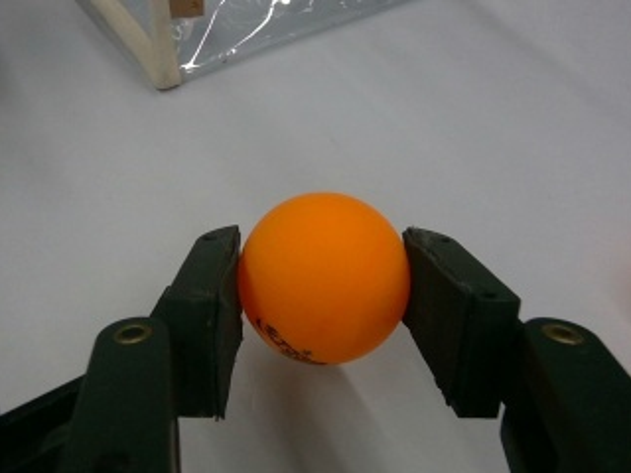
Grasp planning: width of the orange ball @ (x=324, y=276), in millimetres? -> Around 32 millimetres.
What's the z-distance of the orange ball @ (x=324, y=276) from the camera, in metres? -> Around 0.073 metres.
